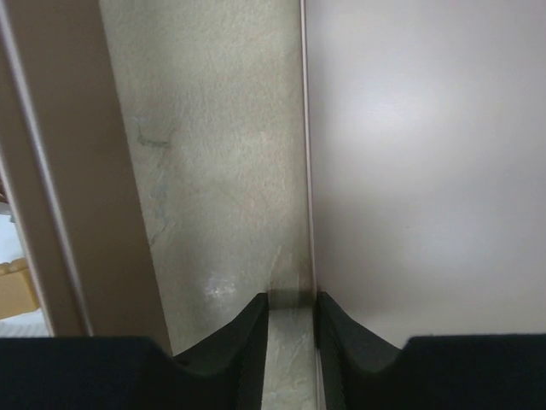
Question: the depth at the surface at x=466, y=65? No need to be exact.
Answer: Approximately 5 inches.

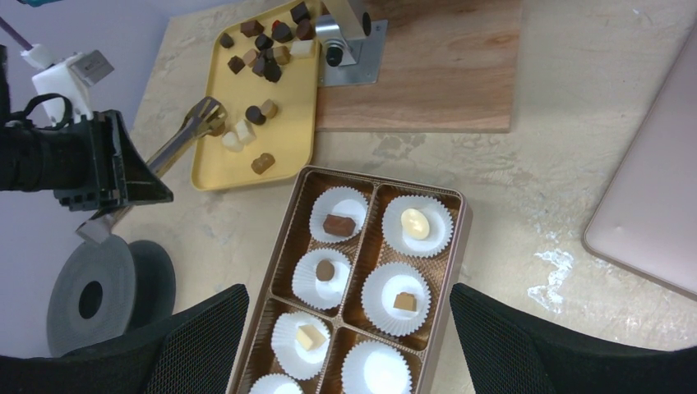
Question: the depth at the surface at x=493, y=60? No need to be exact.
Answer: Approximately 16 inches.

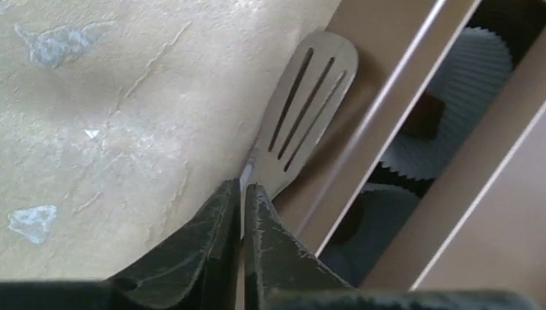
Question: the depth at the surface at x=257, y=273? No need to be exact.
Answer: Approximately 3 inches.

